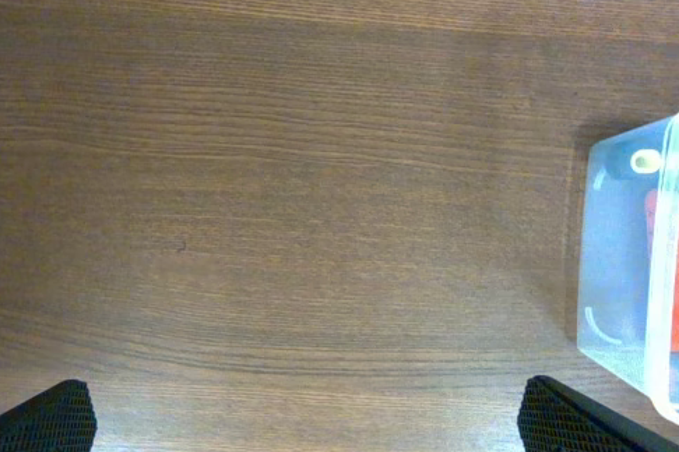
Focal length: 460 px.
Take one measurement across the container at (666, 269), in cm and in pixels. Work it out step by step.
Real size ≈ 17.0 cm
Opposite edges: (666, 119), (666, 417)
Apparent size = 417 - 119 = 298 px
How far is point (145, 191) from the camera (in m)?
0.340
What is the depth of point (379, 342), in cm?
34.9
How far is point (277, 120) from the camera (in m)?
0.338
